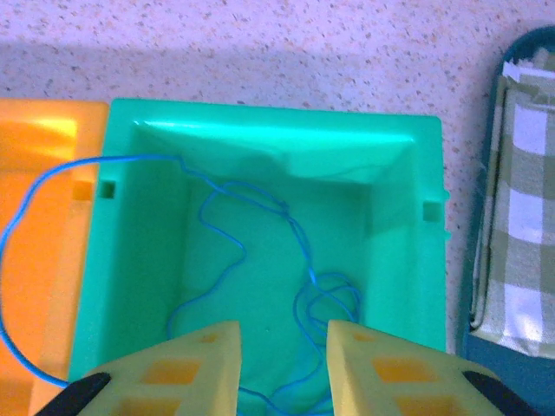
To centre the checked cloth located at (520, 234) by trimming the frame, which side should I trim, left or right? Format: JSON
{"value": "left"}
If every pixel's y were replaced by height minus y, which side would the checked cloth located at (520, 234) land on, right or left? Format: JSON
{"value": "right"}
